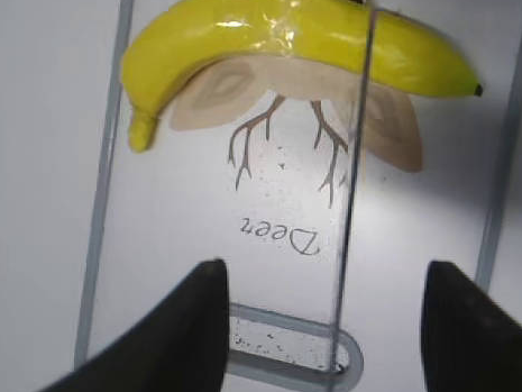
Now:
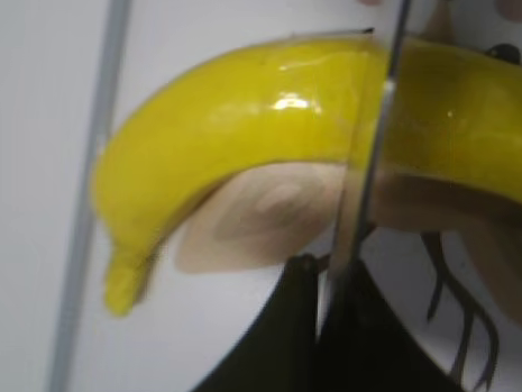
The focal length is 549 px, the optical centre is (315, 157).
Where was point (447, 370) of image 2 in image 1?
[324, 176]
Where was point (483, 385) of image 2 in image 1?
[343, 183]
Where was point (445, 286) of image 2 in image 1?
[323, 130]
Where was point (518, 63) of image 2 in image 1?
[360, 2]
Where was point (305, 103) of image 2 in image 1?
[243, 19]
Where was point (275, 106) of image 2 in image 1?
[226, 21]
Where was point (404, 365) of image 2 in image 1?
on the gripper
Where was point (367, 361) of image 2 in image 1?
on the gripper
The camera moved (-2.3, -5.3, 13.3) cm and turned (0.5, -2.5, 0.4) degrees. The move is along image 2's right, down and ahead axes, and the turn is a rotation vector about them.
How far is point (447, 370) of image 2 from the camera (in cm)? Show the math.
In image 1: (324, 176)
Lens distortion: small
Corrected for the turn = (324, 176) rotated by (-0.5, 2.5, -0.4) degrees = (348, 181)
Disparity in y = 181 - 370 = -189 px
Pixels from centre = 181 - 157 = 24 px
Depth = (focal length · move down - pixels from centre · move ahead) / disparity = (549 · (-5.3) - 24 · 13.3) / (-189) = (-2909.7 - 319.2) / (-189) = -3228.9 / (-189) = 17.1 cm
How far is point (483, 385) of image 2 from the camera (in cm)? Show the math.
In image 1: (343, 183)
Lens distortion: small
Corrected for the turn = (343, 183) rotated by (-0.5, 2.5, -0.4) degrees = (367, 188)
Disparity in y = 188 - 385 = -197 px
Pixels from centre = 188 - 157 = 31 px
Depth = (focal length · move down - pixels from centre · move ahead) / disparity = (549 · (-5.3) - 31 · 13.3) / (-197) = (-2909.7 - 412.3) / (-197) = -3322 / (-197) = 16.9 cm
